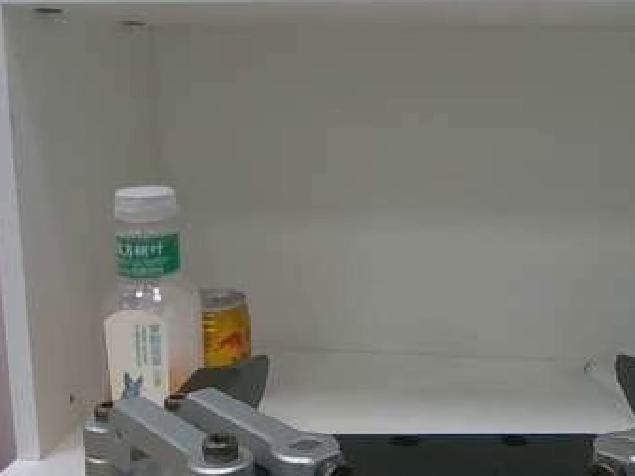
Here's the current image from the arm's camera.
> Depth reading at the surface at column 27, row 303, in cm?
55.4 cm.
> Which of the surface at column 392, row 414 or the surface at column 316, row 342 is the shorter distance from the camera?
The surface at column 392, row 414.
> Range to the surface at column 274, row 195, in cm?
74.9 cm.
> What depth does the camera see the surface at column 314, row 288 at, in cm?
76.2 cm.
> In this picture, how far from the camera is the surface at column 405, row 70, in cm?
69.8 cm.
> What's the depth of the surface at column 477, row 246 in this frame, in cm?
72.0 cm.
